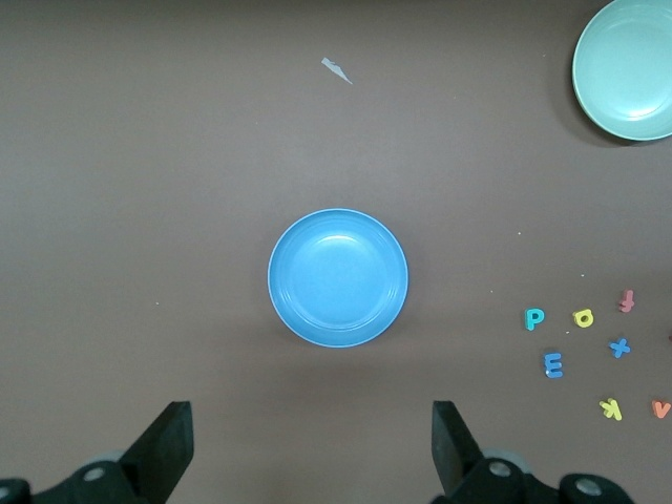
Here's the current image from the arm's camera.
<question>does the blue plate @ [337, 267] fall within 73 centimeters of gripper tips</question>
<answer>Yes.</answer>
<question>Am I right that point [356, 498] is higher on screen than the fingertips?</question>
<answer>No.</answer>
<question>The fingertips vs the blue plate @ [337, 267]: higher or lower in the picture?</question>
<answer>Lower.</answer>
